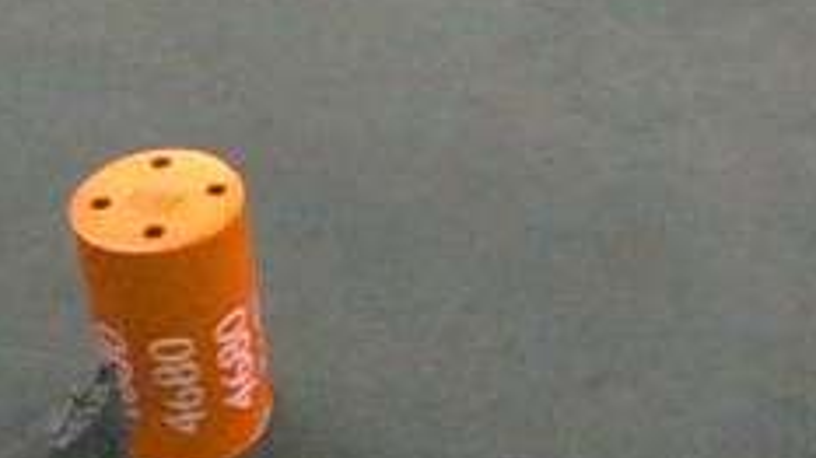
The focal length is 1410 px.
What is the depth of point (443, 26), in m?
0.635
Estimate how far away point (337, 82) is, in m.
0.586
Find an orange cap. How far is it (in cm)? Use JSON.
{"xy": [173, 302], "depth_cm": 35.8}
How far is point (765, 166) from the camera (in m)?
0.538
